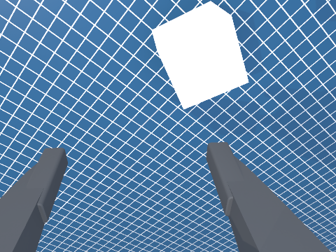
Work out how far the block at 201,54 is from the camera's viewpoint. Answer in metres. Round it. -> 0.19 metres, roughly.
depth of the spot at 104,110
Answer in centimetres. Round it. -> Depth: 27 centimetres.
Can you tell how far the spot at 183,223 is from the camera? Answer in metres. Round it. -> It's roughly 0.40 metres from the lens.
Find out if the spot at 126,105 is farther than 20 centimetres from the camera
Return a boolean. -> true
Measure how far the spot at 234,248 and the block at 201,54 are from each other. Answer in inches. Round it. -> Somewhere around 15 inches.
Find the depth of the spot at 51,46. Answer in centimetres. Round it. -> The spot at 51,46 sits about 23 centimetres away.
